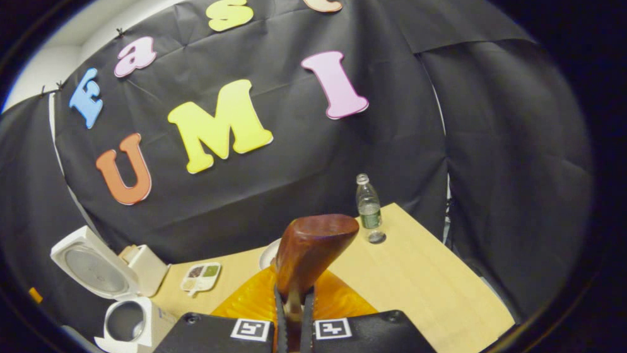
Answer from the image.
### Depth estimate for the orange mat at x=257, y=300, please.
Approx. 3.4 in.

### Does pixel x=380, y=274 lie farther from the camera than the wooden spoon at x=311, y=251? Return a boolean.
True

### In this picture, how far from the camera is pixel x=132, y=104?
Approx. 21.3 in.

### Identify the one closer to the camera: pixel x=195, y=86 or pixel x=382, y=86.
Pixel x=195, y=86.

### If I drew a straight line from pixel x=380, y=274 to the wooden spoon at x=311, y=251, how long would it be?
Approx. 17.9 in.

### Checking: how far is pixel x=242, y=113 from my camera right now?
Approx. 27.3 in.

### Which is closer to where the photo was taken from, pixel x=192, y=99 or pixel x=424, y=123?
Pixel x=192, y=99.

